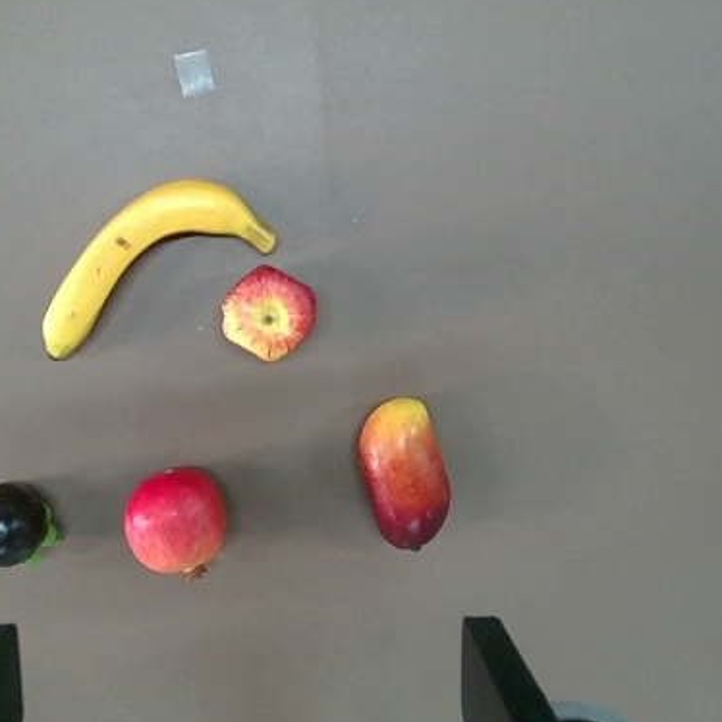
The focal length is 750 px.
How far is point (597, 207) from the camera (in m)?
0.585
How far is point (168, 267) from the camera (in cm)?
57.8
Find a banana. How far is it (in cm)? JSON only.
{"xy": [118, 244], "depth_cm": 53.5}
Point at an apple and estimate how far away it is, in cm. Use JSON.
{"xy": [269, 313], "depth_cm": 52.6}
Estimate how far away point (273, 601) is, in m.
0.638
